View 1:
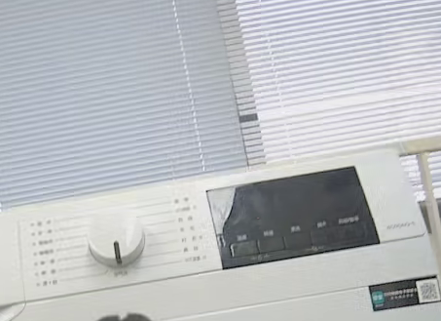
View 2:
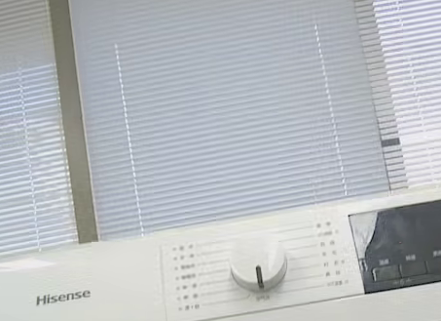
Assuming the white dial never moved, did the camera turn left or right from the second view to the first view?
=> Right.
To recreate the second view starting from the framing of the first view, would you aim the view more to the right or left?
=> Left.
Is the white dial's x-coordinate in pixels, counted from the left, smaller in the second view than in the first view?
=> No.
